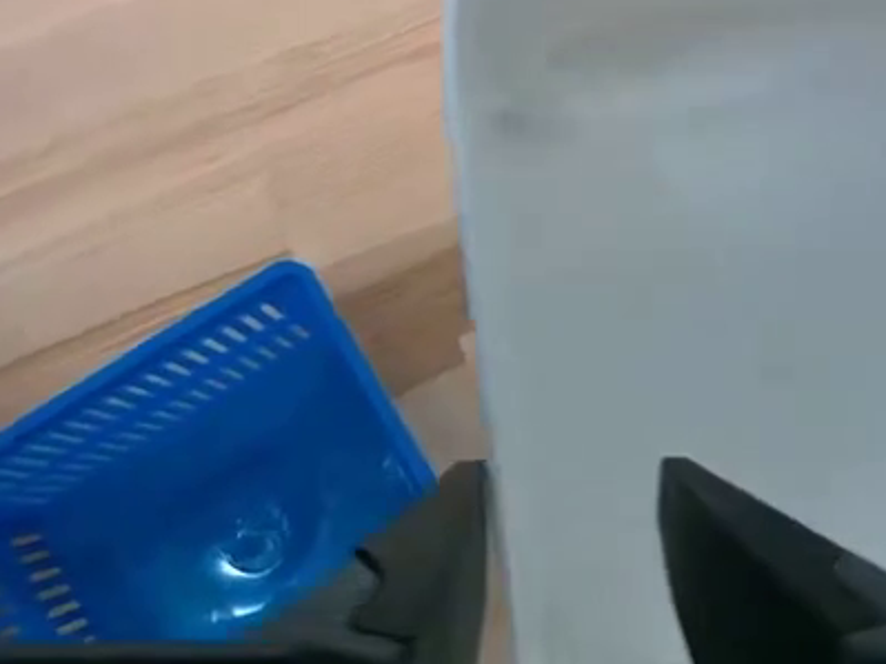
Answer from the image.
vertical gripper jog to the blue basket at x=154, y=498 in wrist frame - 84 millimeters down
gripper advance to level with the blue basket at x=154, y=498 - 143 millimeters
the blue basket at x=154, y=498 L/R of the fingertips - left
